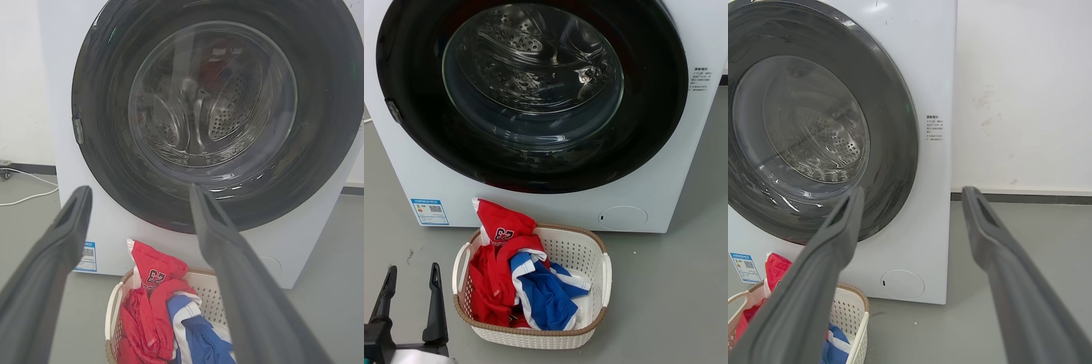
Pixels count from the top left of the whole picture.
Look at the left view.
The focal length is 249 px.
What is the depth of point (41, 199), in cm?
103.9
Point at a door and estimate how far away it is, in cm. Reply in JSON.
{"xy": [104, 127], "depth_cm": 45.5}
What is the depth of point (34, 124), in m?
1.120
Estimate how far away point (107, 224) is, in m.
0.591
